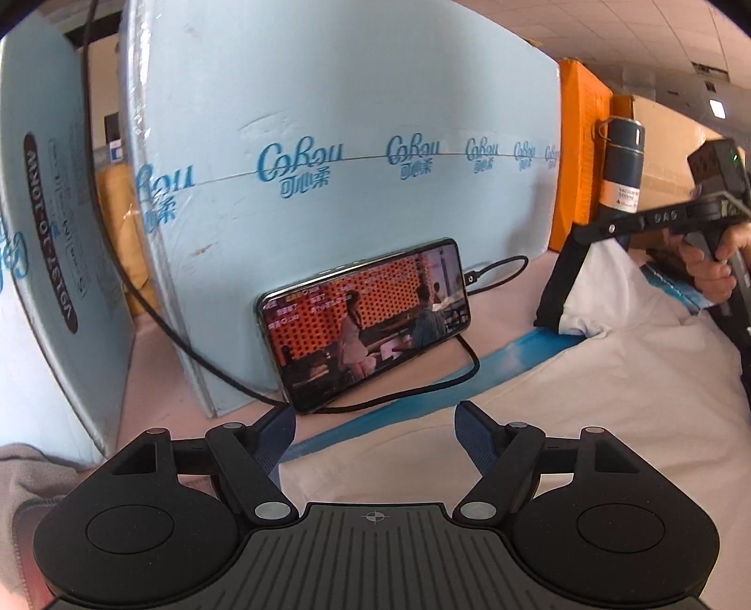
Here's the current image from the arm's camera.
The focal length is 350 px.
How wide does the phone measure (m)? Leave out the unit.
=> 0.072
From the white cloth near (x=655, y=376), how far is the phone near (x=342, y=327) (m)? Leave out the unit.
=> 0.230
